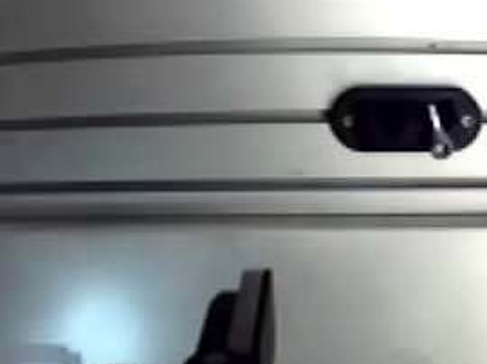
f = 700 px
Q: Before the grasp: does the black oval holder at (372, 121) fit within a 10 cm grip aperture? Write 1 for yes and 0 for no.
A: 1
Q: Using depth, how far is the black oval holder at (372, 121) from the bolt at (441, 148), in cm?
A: 5.1 cm
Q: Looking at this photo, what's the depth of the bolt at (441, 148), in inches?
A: 17.1 in
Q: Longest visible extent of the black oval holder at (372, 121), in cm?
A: 10.7 cm
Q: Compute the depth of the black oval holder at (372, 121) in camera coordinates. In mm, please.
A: 457 mm
